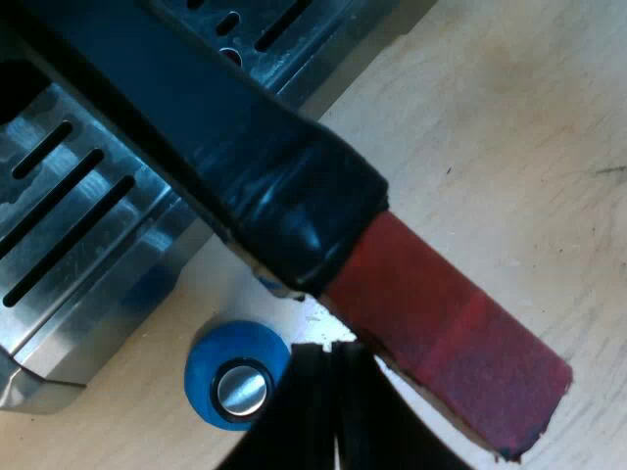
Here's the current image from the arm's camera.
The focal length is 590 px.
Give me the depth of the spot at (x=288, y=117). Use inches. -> 4.0 inches
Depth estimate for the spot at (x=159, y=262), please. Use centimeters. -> 25.2 centimeters
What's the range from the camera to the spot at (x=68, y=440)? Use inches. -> 10.7 inches
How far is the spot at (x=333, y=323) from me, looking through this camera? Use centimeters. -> 30.3 centimeters
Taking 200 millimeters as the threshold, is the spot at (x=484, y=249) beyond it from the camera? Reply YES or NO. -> YES
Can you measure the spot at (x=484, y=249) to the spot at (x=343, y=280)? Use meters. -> 0.242 meters
